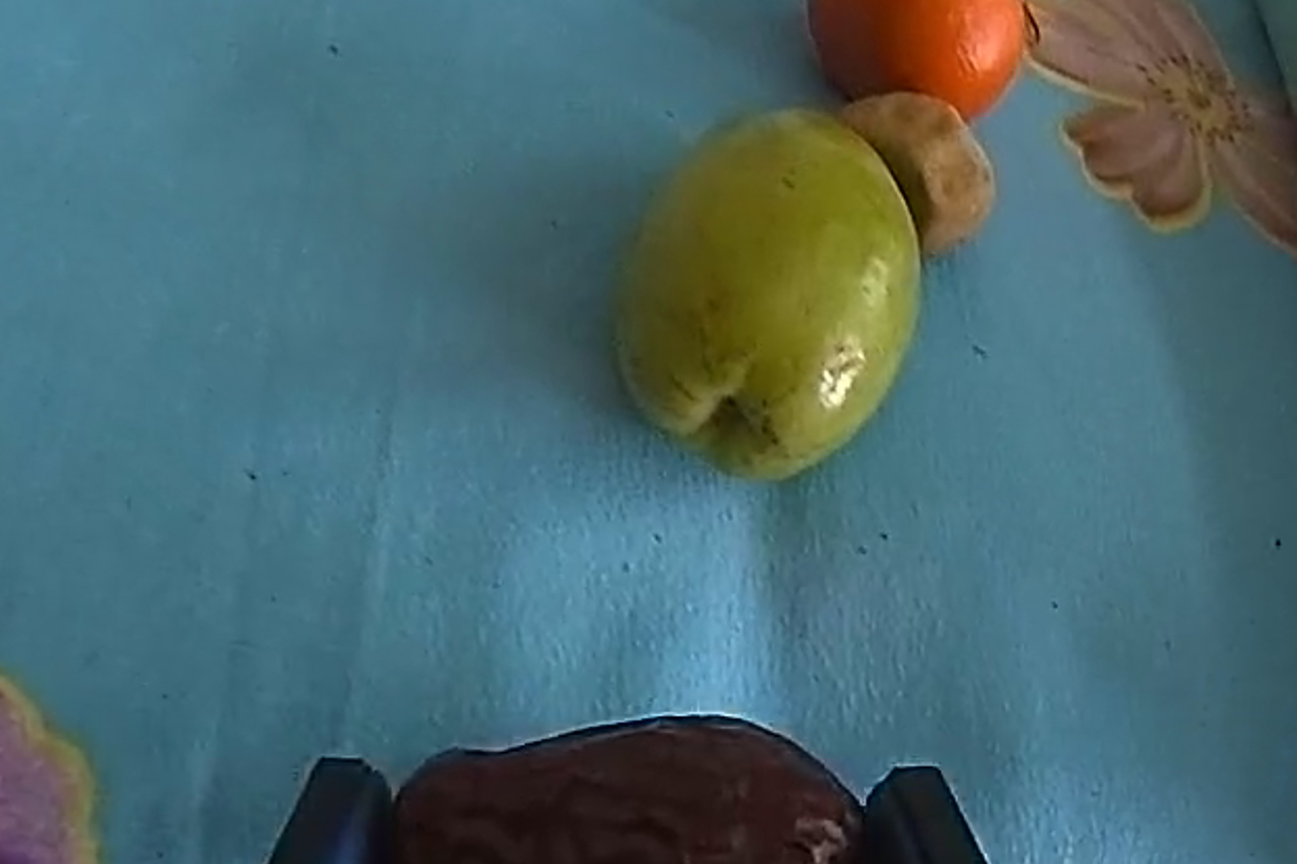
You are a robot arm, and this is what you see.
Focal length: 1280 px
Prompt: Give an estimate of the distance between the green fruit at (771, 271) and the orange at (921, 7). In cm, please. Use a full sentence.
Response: The direct distance between the green fruit at (771, 271) and the orange at (921, 7) works out to 6.6 centimeters.

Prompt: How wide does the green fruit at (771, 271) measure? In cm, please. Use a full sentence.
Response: Measured across, the green fruit at (771, 271) comes to 3.5 centimeters.

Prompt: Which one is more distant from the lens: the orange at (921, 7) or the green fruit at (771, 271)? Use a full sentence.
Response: Comparing the green fruit at (771, 271) and the orange at (921, 7), the more distant object is the orange.

